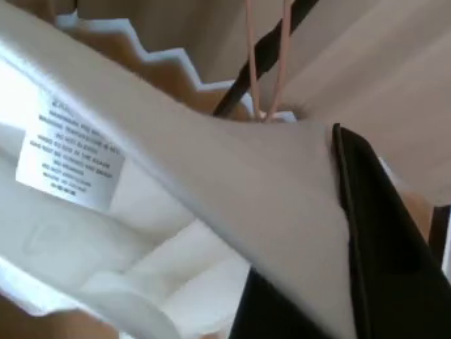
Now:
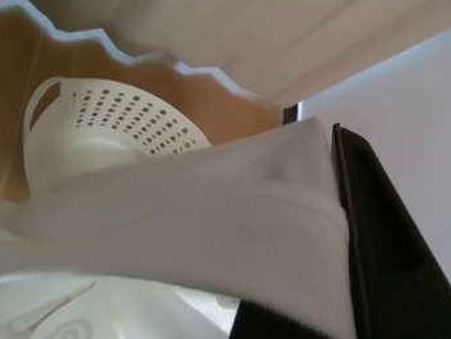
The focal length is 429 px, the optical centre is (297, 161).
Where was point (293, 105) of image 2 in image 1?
[446, 205]
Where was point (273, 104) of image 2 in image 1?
[426, 199]
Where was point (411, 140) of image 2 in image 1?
out of view
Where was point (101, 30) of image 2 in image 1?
[292, 113]
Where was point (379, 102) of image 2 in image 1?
out of view
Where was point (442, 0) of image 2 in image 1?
out of view
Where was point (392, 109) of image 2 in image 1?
out of view
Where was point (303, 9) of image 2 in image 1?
out of view
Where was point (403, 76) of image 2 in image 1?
out of view
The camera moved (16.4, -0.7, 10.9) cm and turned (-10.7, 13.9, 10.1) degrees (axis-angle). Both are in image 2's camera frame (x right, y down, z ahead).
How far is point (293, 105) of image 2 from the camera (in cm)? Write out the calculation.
Same point in image 1: (446, 205)
Lens distortion: small
Without the rotation = (446, 205) rotated by (10.7, -13.9, -10.1) degrees = (335, 108)
Shift in x = 335 − 293 = 42 px
Pixels from centre = 335 − 297 = 38 px
Depth = (focal length × move right − pixels from centre × move ahead) / shift = (429 × 16.4 − 38 × 10.9) / 42 = (7035.6 − 414.2) / 42 = 6621.4 / 42 = 157.7 cm
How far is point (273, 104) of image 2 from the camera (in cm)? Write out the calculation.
Same point in image 1: (426, 199)
Lens distortion: small
Without the rotation = (426, 199) rotated by (10.7, -13.9, -10.1) degrees = (316, 105)
Shift in x = 316 − 273 = 43 px
Pixels from centre = 316 − 297 = 19 px
Depth = (focal length × move right − pixels from centre × move ahead) / shift = (429 × 16.4 − 19 × 10.9) / 43 = (7035.6 − 207.1) / 43 = 6828.5 / 43 = 158.8 cm
